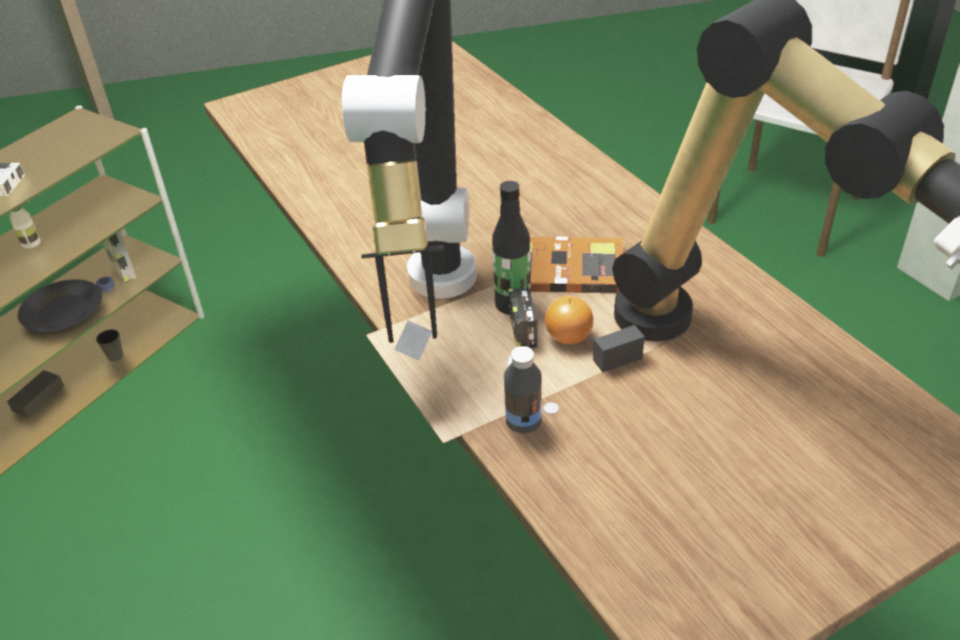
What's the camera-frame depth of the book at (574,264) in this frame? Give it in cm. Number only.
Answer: 163
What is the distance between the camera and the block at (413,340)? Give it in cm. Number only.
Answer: 135
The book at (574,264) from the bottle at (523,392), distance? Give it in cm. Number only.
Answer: 38
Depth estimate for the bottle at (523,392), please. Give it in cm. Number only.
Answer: 132
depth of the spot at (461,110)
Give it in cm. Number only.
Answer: 209
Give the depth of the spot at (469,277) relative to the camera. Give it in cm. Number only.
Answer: 160
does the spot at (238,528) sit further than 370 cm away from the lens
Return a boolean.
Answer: false
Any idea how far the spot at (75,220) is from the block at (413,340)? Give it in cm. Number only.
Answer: 173
